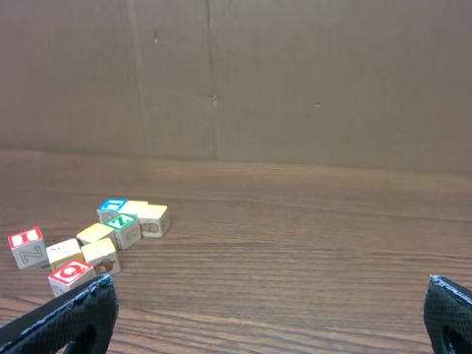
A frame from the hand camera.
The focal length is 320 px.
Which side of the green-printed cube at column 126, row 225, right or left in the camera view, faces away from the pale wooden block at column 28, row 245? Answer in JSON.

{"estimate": "right"}

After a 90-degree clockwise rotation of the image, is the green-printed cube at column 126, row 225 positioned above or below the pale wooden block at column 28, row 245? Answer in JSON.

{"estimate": "below"}

